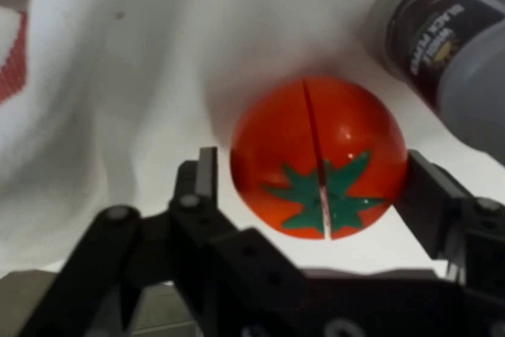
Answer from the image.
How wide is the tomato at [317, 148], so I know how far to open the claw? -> 57 mm
